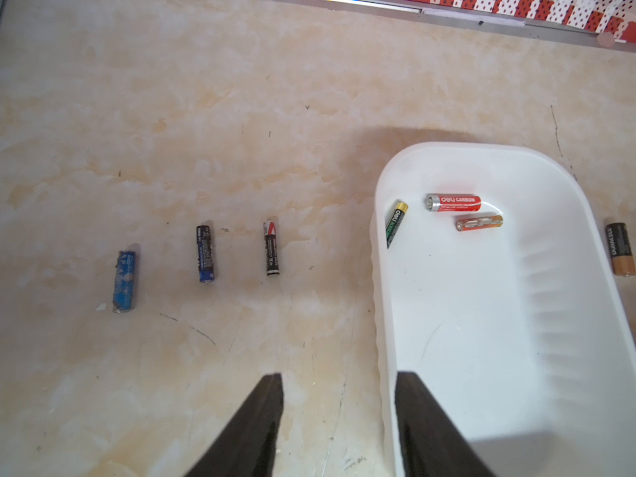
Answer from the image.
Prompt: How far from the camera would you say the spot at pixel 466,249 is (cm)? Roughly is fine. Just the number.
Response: 24

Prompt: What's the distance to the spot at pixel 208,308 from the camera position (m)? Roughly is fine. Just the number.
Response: 0.22

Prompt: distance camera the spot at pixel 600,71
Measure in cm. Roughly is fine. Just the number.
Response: 32

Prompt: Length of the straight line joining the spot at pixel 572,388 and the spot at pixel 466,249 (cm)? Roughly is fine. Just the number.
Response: 12

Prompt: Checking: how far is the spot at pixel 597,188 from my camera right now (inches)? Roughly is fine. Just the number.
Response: 11

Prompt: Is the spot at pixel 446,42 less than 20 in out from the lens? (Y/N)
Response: Y

